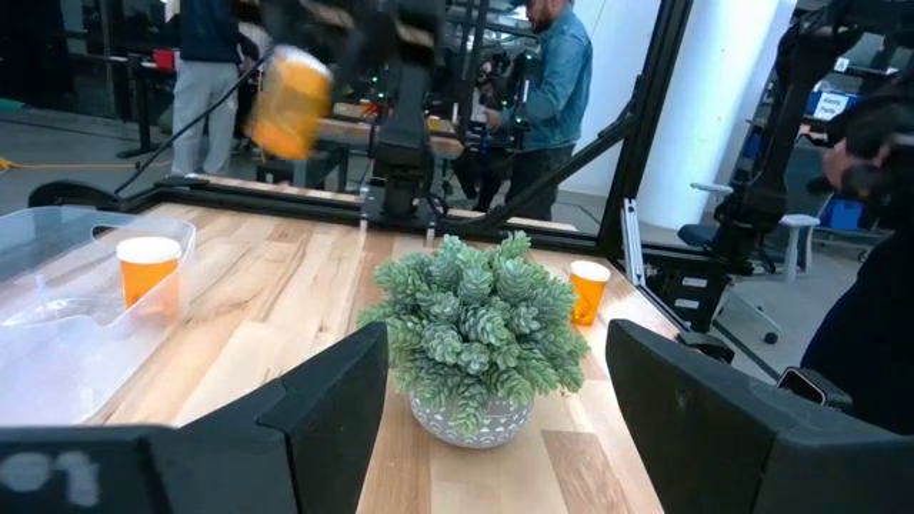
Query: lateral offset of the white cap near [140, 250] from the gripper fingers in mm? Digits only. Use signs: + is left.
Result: 274
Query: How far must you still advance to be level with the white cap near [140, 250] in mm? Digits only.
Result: 260
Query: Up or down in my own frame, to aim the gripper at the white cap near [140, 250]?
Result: down
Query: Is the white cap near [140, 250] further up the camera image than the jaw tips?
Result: yes
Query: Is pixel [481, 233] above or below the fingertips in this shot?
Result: above
